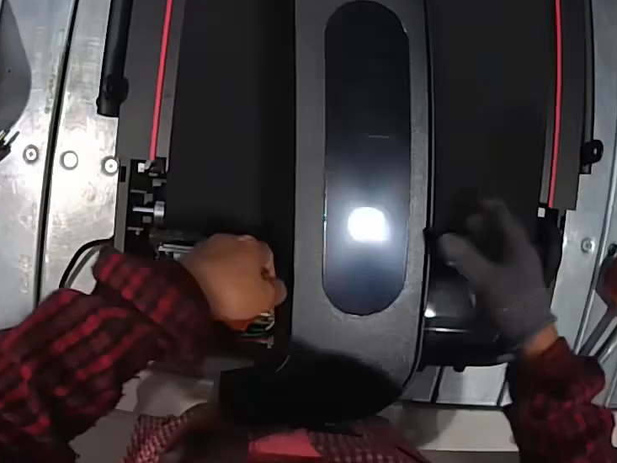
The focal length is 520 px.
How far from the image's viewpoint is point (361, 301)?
0.450 meters

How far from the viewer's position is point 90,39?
20.54 inches

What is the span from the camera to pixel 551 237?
1.702 feet

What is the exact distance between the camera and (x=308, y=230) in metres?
0.435

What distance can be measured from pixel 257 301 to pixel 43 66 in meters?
0.386

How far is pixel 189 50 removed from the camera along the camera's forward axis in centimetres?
46.0

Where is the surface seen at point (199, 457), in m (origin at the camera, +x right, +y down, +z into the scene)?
(-0.094, 0.210, 0.440)

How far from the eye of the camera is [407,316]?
1.510ft

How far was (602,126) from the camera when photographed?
1.951ft

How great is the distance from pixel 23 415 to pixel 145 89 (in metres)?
0.321

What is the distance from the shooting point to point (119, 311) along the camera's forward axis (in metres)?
0.298

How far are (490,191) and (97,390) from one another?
389 mm

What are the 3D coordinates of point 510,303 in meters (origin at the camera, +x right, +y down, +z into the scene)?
(0.167, 0.059, 0.400)

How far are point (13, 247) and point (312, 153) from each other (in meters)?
0.382

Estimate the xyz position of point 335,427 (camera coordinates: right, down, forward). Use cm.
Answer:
(3.0, 19.0, 48.1)

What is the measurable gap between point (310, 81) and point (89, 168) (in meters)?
0.282

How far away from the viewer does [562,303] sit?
63.1 centimetres

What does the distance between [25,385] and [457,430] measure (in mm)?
543
